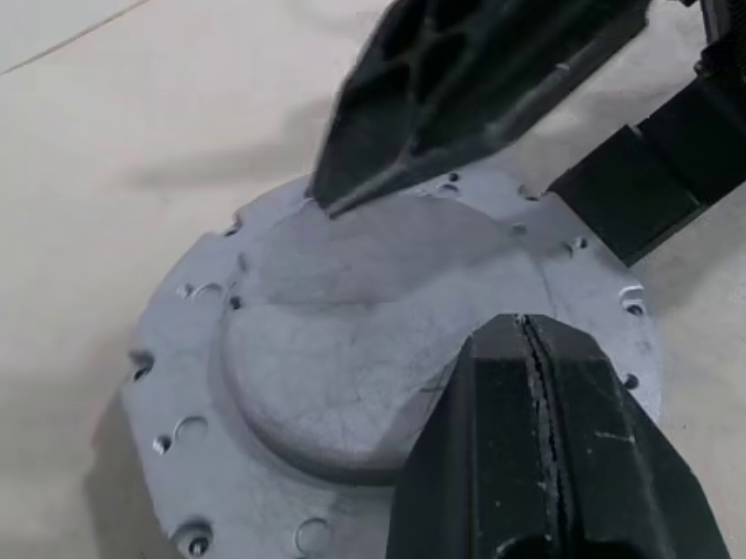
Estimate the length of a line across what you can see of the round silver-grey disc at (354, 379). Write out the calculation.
Physical size: about 8.6 cm
Edge pixels: (161, 518), (578, 221)
Size in pixels = sqrt((578 - 161)^2 + (518 - 221)^2) = 512 px
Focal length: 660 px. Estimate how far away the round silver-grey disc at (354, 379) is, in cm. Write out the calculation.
Distance = focal length * physical size / size in pixels = 660 * 8.6 / 512 = 11.1 cm
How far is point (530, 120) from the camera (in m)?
0.09
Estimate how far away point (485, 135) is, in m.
0.08
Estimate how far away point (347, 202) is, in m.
0.10
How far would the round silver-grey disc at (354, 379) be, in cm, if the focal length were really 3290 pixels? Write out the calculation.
Distance = focal length * physical size / size in pixels = 3290 * 8.6 / 512 = 55.3 cm
